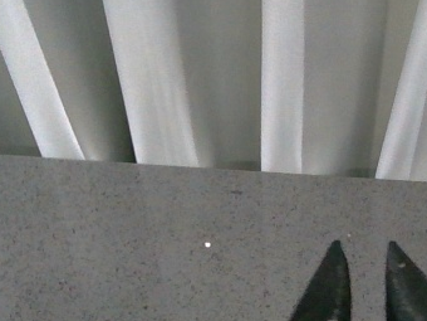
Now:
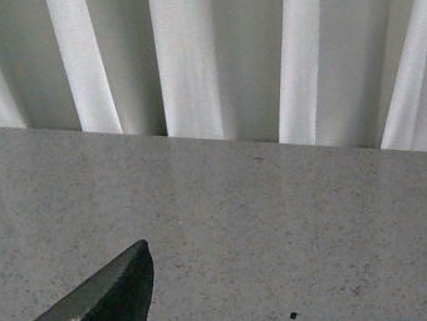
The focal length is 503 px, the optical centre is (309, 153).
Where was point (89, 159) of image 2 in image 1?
[44, 192]
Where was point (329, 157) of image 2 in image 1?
[317, 190]
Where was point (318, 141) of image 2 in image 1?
[305, 170]
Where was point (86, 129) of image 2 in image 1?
[43, 154]
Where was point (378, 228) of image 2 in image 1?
[371, 285]
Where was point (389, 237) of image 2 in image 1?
[384, 297]
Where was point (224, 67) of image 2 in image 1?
[195, 88]
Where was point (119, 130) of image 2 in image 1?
[81, 156]
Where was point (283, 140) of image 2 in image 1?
[265, 168]
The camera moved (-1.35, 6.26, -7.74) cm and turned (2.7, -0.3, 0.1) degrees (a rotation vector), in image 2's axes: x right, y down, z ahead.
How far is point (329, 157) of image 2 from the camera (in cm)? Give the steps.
Match in image 1: (317, 190)
Lens distortion: small
With the camera's turn undone = (317, 190) rotated by (-2.7, 0.3, -0.1) degrees = (320, 214)
Disparity in y = 214 - 157 = 57 px
Pixels from centre = 214 - 153 = 61 px
Depth = (focal length × move down - pixels from centre × move ahead) / disparity = (503 × 6.26 - 61 × (-7.74)) / 57 = (3148.78 - (-472.14)) / 57 = 3620.92 / 57 = 63.5 cm
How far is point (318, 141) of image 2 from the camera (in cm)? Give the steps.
Match in image 1: (305, 170)
Lens distortion: small
With the camera's turn undone = (305, 170) rotated by (-2.7, 0.3, -0.1) degrees = (308, 194)
Disparity in y = 194 - 141 = 53 px
Pixels from centre = 194 - 153 = 41 px
Depth = (focal length × move down - pixels from centre × move ahead) / disparity = (503 × 6.26 - 41 × (-7.74)) / 53 = (3148.78 - (-317.34)) / 53 = 3466.12 / 53 = 65.4 cm
